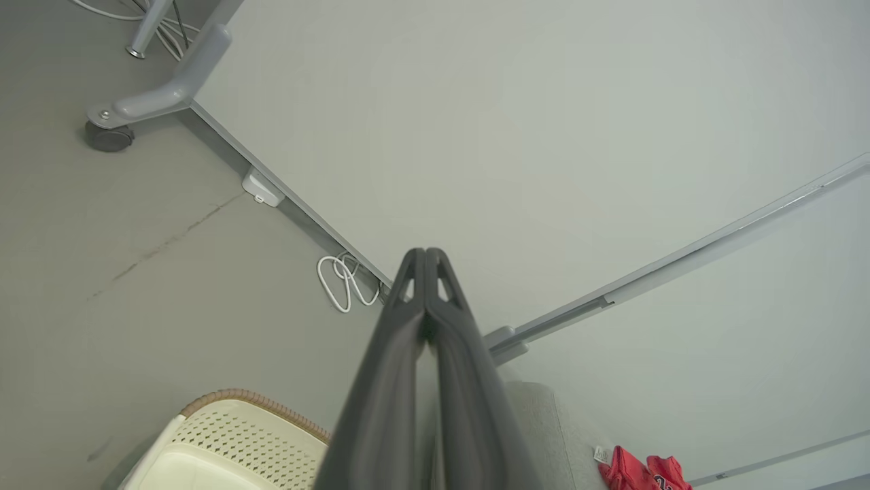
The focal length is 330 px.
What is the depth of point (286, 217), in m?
0.822
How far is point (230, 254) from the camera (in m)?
0.645
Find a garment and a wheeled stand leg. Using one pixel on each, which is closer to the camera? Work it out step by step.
Garment: at (666, 470), depth ≈ 52.9 cm
Wheeled stand leg: at (167, 99), depth ≈ 62.2 cm
Comparison: 52.9 < 62.2
Answer: garment
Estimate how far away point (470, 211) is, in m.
0.762
